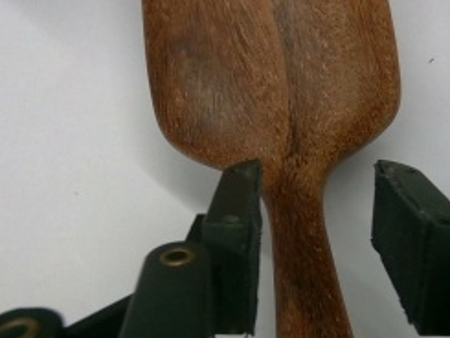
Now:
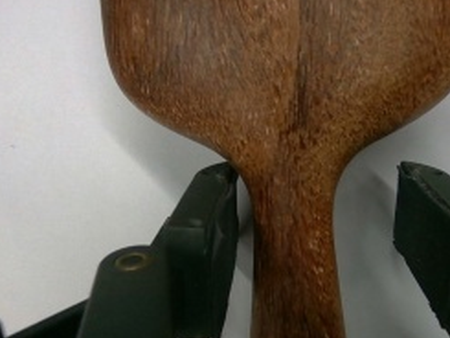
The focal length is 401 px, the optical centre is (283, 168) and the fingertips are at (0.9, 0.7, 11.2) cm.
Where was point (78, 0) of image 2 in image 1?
[117, 82]
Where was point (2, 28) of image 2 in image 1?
[60, 106]
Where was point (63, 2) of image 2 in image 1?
[106, 84]
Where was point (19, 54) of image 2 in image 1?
[75, 124]
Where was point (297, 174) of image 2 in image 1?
[296, 185]
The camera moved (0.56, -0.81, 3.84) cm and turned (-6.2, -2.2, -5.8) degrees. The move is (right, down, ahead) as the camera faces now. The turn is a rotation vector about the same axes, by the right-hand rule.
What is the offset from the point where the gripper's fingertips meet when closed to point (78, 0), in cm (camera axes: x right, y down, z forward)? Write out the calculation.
Same point in image 1: (117, 82)
Lens distortion: small
Without the rotation = (117, 82) rotated by (6.2, 2.2, 5.8) degrees = (142, 21)
Parallax in x = 142 - 78 = 64 px
Pixels from centre = 142 - 283 = -141 px
Depth = (focal length * move right - pixels from centre * move ahead) / parallax = (401 * 0.56 - (-141) * 3.84) / 64 = (224.56 - (-541.44)) / 64 = 766 / 64 = 12.0 cm
Right of the camera = (x - centre x) * depth / focal length = (78 - 283) * 12.0 / 401 = -6.1 cm
Down from the camera = (y - centre y) * depth / focal length = (0 - 168) * 12.0 / 401 = -5.0 cm
From the fingertips = (right, down, depth) - fingertips = (-6.1, -5.0, 12.0) - (0.9, 0.7, 11.2) = (-7.0, -5.7, 0.8) cm
Would the fingertips close on that exact spot? no
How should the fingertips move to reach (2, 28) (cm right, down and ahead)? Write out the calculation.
Same point in image 1: (60, 106)
Lens distortion: small
Without the rotation = (60, 106) rotated by (6.2, 2.2, 5.8) degrees = (84, 41)
Parallax in x = 84 - 2 = 82 px
Pixels from centre = 84 - 283 = -199 px
Depth = (focal length * move right - pixels from centre * move ahead) / parallax = (401 * 0.56 - (-199) * 3.84) / 82 = (224.56 - (-764.16)) / 82 = 988.72 / 82 = 12.1 cm
Right of the camera = (x - centre x) * depth / focal length = (2 - 283) * 12.1 / 401 = -8.5 cm
Down from the camera = (y - centre y) * depth / focal length = (28 - 168) * 12.1 / 401 = -4.2 cm
From the fingertips = (right, down, depth) - fingertips = (-8.5, -4.2, 12.1) - (0.9, 0.7, 11.2) = (-9.4, -4.9, 0.9) cm
Would the fingertips close on that exact spot? no
